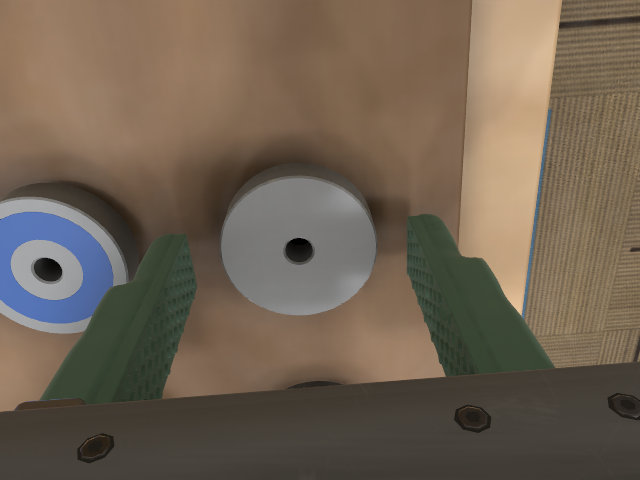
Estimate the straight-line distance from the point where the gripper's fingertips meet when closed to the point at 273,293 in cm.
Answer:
1.8

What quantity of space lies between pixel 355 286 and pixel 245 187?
48 millimetres

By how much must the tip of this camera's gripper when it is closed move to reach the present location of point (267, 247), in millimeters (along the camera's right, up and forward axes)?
(-10, 1, -1)

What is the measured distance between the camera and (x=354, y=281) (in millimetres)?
169

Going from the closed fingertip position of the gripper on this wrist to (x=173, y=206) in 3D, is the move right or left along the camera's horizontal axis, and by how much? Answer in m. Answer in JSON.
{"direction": "left", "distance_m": 0.042}

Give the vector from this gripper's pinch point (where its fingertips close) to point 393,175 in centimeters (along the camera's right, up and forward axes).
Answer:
(3.0, 2.5, 0.3)

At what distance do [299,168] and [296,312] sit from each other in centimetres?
4.9

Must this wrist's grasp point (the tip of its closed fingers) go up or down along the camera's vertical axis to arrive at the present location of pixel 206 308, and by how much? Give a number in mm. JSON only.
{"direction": "down", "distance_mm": 21}

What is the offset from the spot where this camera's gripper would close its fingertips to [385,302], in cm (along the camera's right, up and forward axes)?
(3.0, -1.9, 2.5)

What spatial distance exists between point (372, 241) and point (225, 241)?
4.6 centimetres

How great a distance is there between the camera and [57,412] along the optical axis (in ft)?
0.247

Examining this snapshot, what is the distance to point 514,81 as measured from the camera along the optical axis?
164 mm

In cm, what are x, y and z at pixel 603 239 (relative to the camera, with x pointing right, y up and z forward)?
(59.4, 0.1, 108.2)

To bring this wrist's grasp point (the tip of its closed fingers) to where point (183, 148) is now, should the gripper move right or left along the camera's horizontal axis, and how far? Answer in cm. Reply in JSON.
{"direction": "left", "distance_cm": 3.6}

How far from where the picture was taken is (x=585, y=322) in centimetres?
117.8

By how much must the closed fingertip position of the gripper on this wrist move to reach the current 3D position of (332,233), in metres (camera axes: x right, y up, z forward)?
(0.010, 0.006, -0.003)

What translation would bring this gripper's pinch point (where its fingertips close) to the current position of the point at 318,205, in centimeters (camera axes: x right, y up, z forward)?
(0.6, 1.4, -0.7)

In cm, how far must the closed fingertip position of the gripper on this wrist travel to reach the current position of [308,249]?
0.8

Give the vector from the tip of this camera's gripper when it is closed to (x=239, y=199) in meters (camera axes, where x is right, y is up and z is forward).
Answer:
(-0.018, 0.016, -0.008)

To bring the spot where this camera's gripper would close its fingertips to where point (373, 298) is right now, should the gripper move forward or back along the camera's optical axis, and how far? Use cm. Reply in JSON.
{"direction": "forward", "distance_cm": 2.4}
